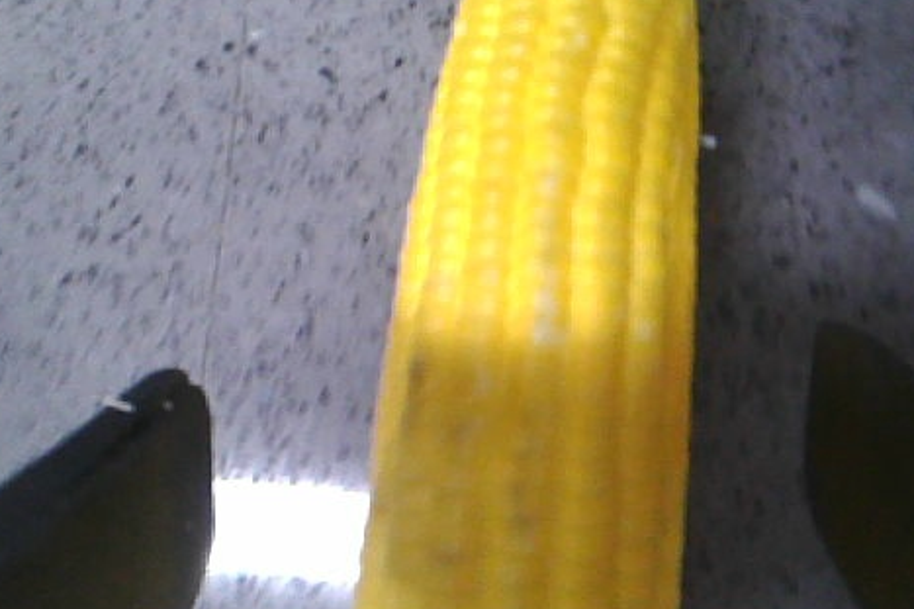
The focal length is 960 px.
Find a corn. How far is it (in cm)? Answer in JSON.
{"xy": [527, 519], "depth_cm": 12.7}
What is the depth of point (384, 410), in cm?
14.5
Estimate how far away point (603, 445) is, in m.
0.131
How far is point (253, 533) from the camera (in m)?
0.182
